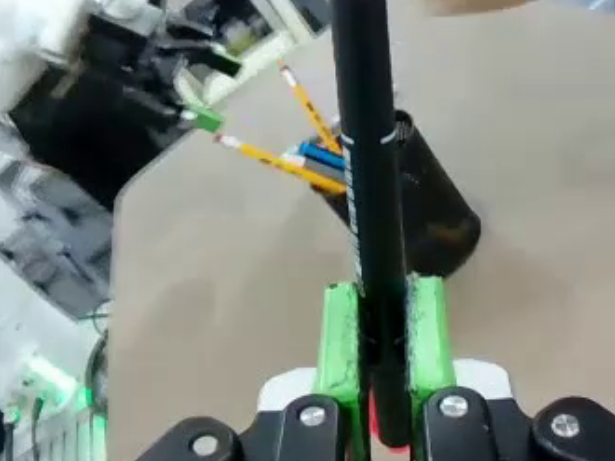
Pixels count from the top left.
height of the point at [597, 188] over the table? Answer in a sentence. The point at [597, 188] is 0 mm above the table.
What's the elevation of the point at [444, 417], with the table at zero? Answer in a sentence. The point at [444, 417] is 219 mm above the table.
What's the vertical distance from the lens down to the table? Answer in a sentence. The lens's height over the table is 297 mm.
